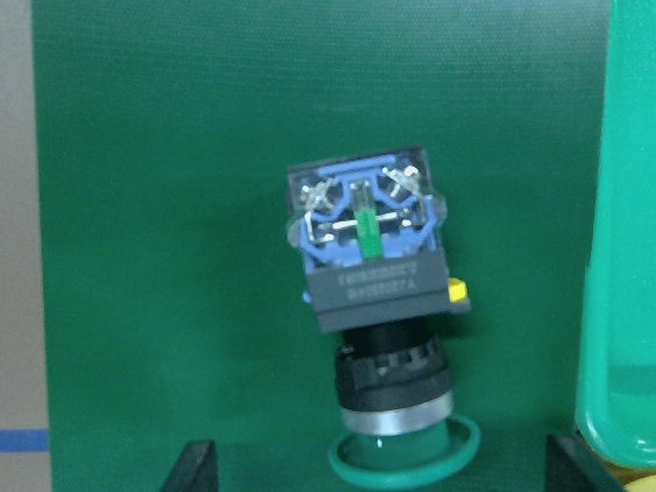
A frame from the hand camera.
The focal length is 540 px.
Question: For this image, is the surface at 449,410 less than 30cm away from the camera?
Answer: Yes

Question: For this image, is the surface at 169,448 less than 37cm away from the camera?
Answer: Yes

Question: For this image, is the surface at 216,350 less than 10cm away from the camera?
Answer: No

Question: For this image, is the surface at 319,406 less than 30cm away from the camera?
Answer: Yes

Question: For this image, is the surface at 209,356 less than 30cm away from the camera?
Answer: Yes

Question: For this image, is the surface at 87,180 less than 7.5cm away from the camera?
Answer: No

